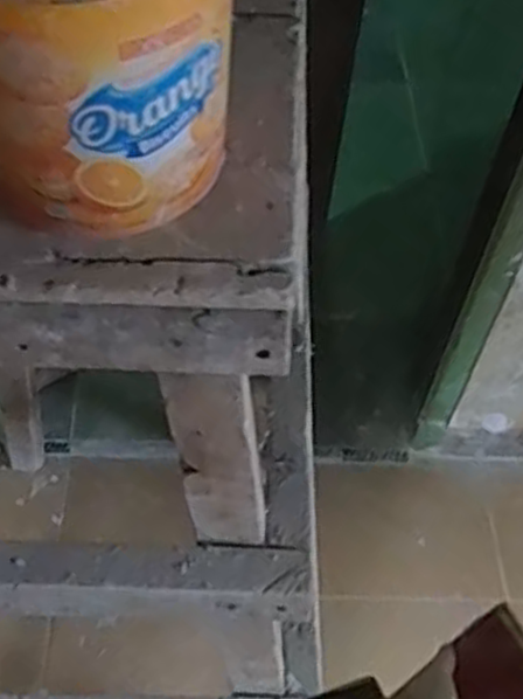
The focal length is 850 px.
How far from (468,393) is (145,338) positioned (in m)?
1.075

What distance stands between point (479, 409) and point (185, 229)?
3.722 ft

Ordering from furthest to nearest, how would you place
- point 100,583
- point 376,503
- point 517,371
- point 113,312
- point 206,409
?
point 376,503 > point 517,371 > point 100,583 > point 206,409 > point 113,312

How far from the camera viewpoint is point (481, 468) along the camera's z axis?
161.8 cm

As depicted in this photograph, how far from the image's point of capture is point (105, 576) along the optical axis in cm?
68.7

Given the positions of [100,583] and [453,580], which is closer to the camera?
[100,583]

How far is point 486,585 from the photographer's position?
4.916 ft

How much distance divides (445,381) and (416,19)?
1.243 metres

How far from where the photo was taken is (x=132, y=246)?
46.4cm

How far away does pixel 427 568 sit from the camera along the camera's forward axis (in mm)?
1534

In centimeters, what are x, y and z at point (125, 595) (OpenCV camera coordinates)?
(-11.0, 19.7, 68.8)

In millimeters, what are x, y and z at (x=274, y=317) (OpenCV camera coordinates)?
(7, -18, 470)

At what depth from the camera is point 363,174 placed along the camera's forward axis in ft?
6.123

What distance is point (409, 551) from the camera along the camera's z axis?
1543 mm

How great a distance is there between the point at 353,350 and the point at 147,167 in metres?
1.340

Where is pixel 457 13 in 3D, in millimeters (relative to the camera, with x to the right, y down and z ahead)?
(538, -928, 2352)

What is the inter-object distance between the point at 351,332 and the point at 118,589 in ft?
3.860

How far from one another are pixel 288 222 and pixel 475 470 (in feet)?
4.064

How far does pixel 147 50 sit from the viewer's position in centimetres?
37.5

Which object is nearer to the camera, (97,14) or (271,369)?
(97,14)

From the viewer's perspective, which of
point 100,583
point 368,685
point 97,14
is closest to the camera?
point 368,685

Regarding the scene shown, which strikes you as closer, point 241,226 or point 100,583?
point 241,226

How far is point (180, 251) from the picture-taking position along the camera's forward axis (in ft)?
1.520
